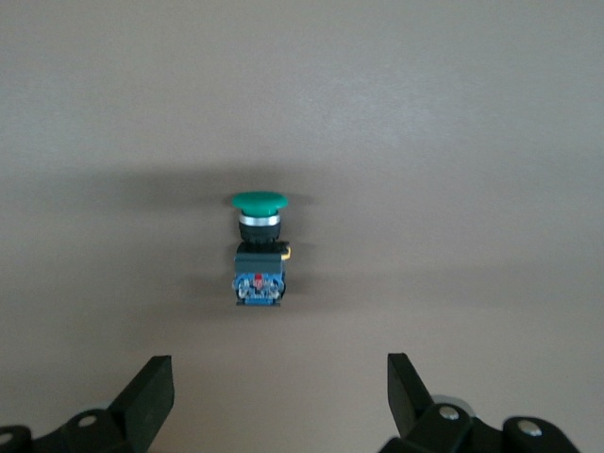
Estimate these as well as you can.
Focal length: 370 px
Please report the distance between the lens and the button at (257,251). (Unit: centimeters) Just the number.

25.8

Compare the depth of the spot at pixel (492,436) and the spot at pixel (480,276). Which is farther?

spot at pixel (480,276)

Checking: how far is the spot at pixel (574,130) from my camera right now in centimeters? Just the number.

26.4

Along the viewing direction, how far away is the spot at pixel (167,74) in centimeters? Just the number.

25.4

